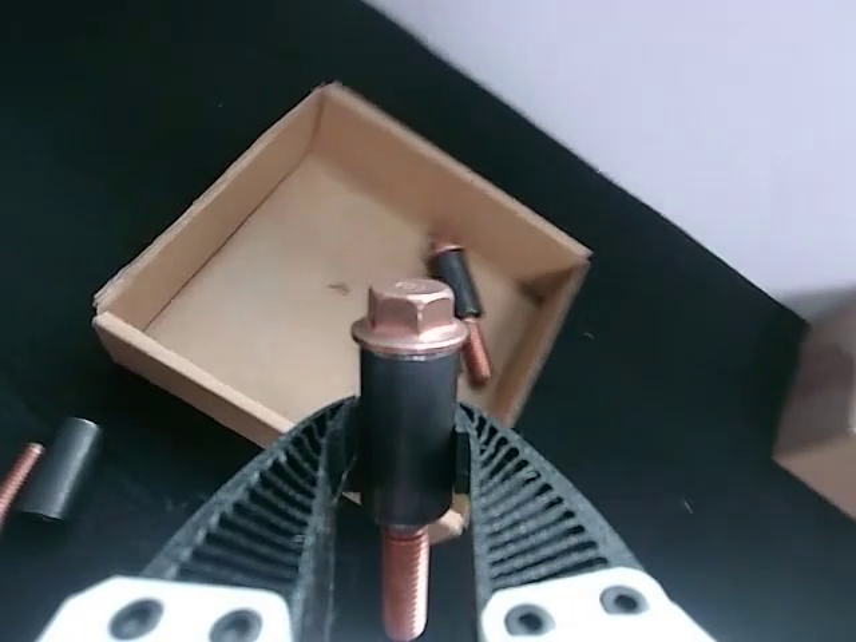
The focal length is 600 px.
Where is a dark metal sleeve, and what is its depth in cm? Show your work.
Location: (48, 495)
Edge pixels: (42, 459), (85, 481)
Size in pixels = sqrt((85 - 42)^2 + (481 - 459)^2) = 48 px
Real size: about 1.7 cm
Depth = focal length * real size / size in pixels = 600 * 1.7 / 48 = 21.2 cm
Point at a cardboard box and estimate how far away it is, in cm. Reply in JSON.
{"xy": [233, 313], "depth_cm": 27.8}
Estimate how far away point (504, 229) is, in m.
0.33
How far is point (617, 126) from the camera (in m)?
0.37
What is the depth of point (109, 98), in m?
0.31
